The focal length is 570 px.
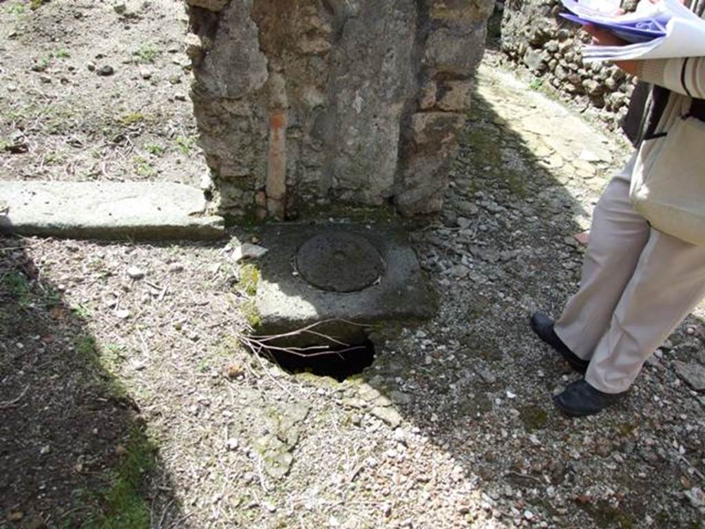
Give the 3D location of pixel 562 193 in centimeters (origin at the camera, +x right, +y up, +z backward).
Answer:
(137, 46, -370)

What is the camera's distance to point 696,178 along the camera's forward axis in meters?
1.84

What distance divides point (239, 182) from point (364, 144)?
680mm

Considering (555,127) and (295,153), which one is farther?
(555,127)

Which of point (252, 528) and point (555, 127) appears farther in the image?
point (555, 127)

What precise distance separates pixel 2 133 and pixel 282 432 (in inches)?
108

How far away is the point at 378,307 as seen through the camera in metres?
2.67

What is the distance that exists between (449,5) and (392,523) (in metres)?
2.18

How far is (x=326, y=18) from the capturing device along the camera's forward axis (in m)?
2.53

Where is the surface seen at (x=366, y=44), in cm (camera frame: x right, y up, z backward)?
(7, 102, -263)

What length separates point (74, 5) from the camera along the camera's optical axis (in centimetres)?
475

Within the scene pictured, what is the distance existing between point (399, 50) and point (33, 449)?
7.32 feet

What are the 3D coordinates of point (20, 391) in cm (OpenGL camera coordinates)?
(-128, -49, -218)

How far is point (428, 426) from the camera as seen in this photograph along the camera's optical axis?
2279 mm

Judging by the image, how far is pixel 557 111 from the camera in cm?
470

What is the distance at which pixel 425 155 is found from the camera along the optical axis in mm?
2986

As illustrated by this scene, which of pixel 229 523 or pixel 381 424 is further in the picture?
pixel 381 424

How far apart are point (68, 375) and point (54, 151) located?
5.88 feet

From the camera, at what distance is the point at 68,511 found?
6.09ft

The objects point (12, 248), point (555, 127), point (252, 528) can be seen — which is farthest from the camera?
point (555, 127)

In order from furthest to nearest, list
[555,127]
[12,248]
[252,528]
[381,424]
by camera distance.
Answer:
[555,127], [12,248], [381,424], [252,528]

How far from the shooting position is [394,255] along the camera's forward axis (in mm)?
2947

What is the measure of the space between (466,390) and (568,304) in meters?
0.60
